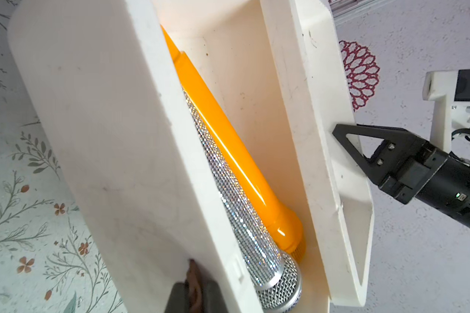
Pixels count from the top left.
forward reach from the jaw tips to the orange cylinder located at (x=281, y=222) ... 3.9 inches.
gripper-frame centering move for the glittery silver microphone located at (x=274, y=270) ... 1.8 inches to the right, then 1.8 inches down.
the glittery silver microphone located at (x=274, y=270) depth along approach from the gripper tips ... 1.9 inches.
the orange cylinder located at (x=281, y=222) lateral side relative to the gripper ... Right.
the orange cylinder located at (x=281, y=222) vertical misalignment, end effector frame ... 2.2 inches down.
